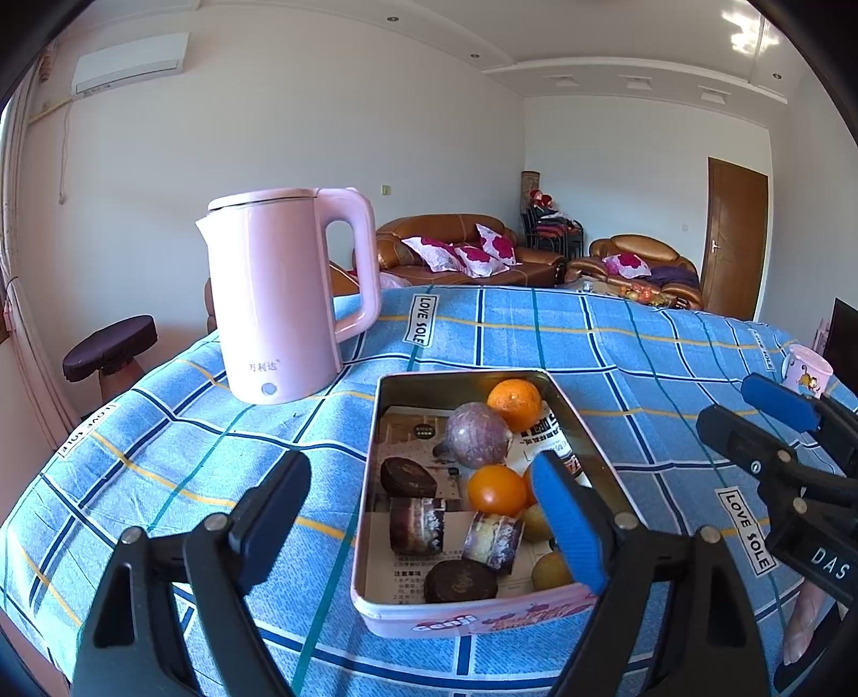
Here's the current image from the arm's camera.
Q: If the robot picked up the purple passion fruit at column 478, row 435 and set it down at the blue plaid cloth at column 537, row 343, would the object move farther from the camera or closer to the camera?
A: farther
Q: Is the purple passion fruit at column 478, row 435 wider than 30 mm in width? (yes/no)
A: yes
